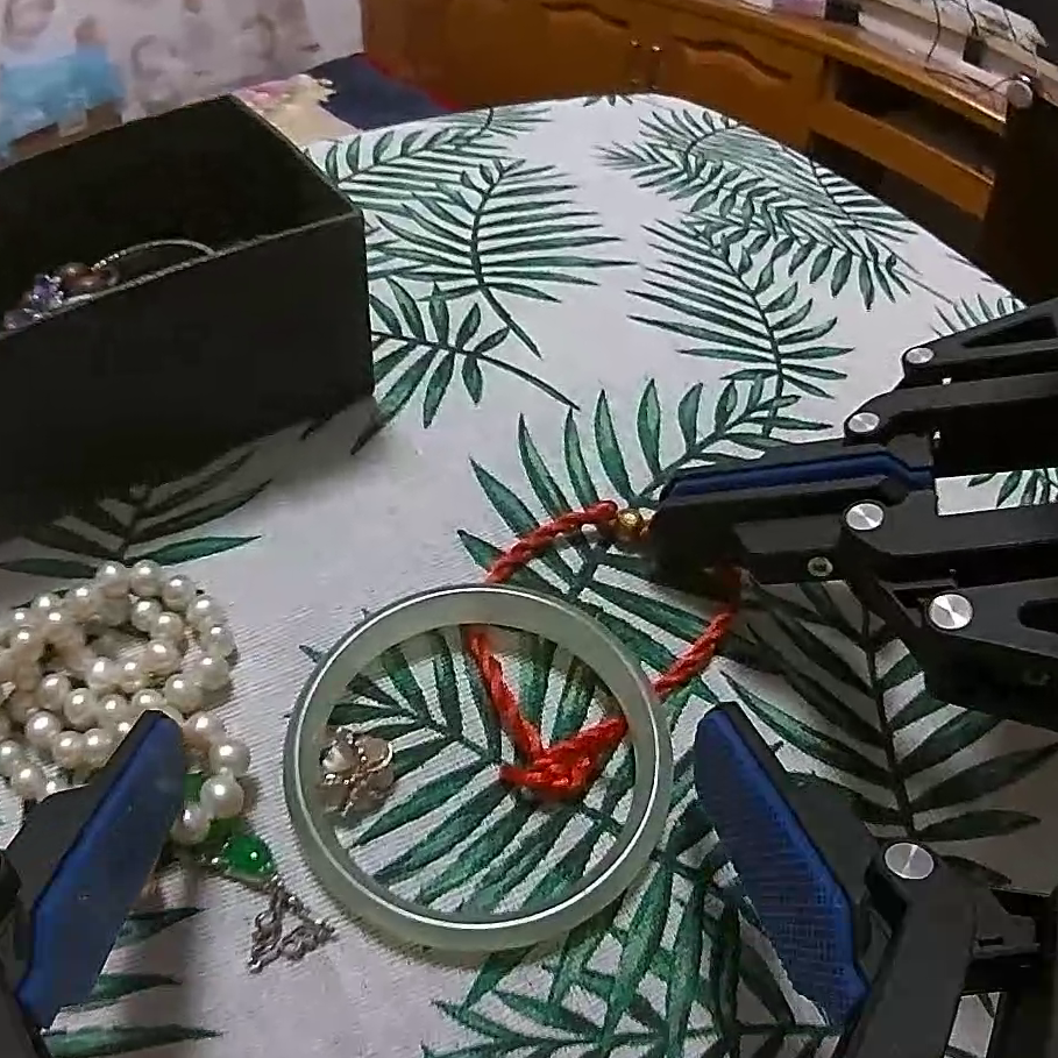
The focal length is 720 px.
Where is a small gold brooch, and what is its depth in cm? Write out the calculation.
Pixel: (354, 769)
Opposite edges: (319, 765), (391, 788)
Size in pixels = √((391 - 319)² + (788 - 765)²) = 76 px
Actual size ≈ 1.4 cm
Depth = focal length × actual size / size in pixels = 720 × 1.4 / 76 = 13.3 cm
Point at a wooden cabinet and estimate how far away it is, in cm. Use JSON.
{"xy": [676, 34], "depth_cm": 109.9}
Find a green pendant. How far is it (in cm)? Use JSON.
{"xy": [245, 856], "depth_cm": 11.5}
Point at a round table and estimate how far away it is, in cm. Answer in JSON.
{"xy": [676, 218], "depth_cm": 26.7}
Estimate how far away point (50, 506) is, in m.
0.162
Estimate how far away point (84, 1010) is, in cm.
9.5
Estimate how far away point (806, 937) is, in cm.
6.8
